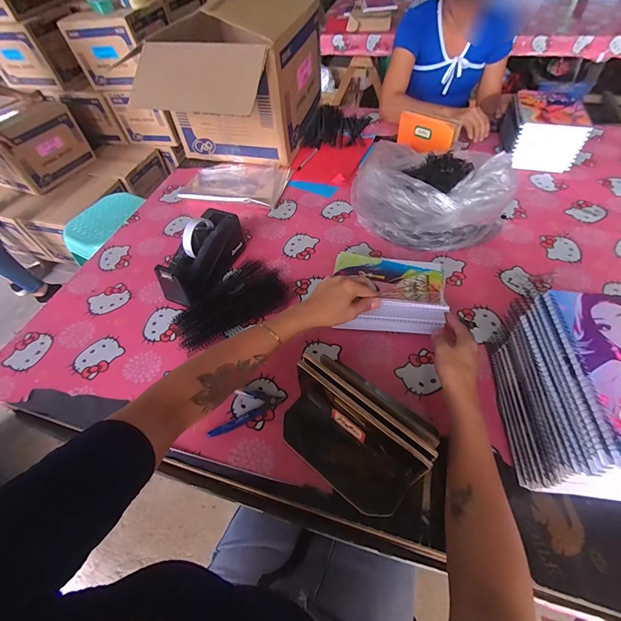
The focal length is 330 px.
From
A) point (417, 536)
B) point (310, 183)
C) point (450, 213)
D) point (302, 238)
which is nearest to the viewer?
point (417, 536)

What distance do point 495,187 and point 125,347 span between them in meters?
0.757

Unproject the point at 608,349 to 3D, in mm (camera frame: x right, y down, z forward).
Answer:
(321, 42, 352)

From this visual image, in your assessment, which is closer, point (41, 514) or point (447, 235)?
point (41, 514)

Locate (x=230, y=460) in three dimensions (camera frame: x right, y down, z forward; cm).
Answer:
(-11.7, 22.0, 48.0)

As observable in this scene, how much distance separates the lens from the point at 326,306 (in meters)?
0.500

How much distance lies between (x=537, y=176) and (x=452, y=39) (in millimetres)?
587

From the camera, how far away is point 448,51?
3.592 feet

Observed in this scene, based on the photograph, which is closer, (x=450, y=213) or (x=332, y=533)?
(x=332, y=533)

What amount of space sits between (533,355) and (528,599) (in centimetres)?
25.7

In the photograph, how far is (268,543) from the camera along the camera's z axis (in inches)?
22.10

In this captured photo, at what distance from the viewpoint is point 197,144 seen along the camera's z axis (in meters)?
0.977

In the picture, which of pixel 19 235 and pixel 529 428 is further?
pixel 19 235

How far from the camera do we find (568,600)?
374 mm

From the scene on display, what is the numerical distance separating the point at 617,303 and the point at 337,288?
0.346 m

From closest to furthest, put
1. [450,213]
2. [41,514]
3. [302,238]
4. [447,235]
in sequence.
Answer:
[41,514] < [450,213] < [447,235] < [302,238]

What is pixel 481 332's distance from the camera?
1.923ft

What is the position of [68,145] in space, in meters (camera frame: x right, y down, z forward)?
(-1.397, -0.949, 1.880)

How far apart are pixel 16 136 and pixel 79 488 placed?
7.426ft

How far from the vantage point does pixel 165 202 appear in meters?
0.900

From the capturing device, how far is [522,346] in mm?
450

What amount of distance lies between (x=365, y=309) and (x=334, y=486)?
26.4 centimetres

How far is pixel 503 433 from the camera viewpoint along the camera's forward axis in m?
0.482
